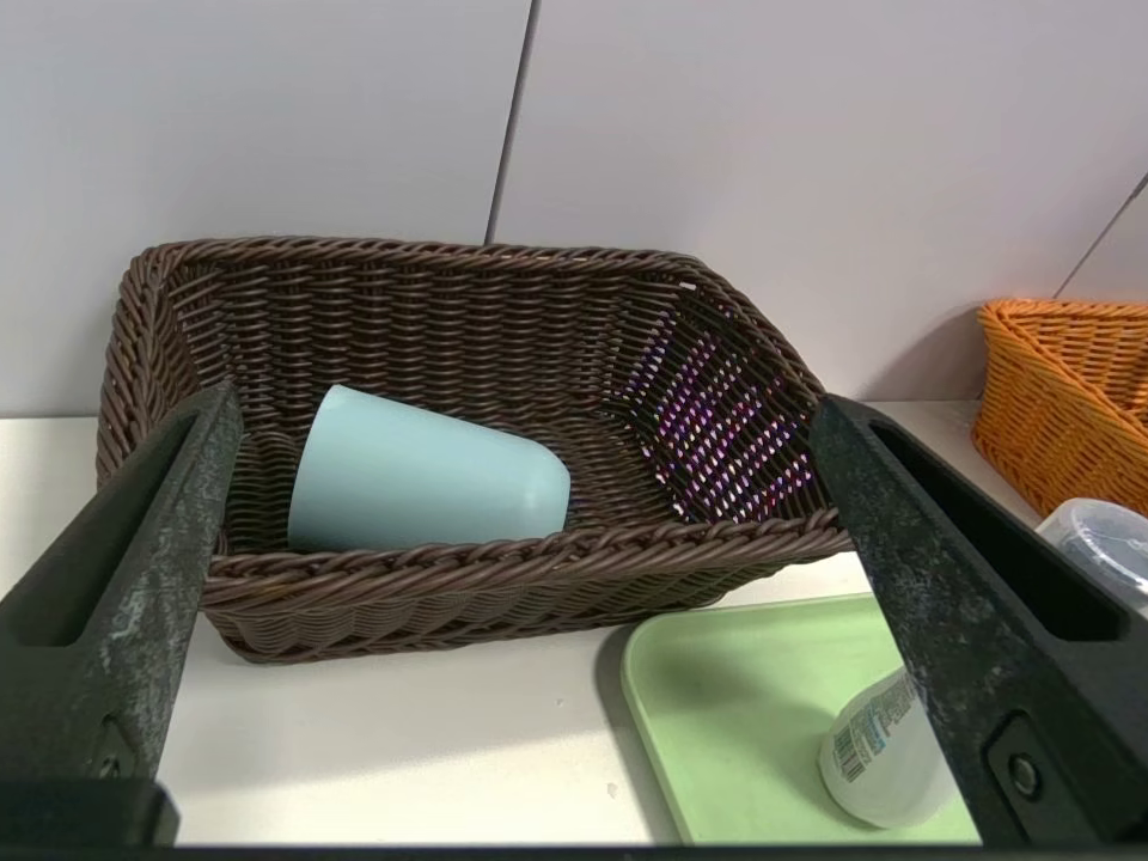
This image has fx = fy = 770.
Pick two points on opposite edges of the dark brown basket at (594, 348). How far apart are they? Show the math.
True size ≈ 18.8 cm
Edges: (448, 245), (485, 640)
Size in pixels = sqrt((485 - 448)^2 + (640 - 245)^2) = 397 px
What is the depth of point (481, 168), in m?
0.361
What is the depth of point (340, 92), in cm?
32.5
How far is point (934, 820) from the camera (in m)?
0.303
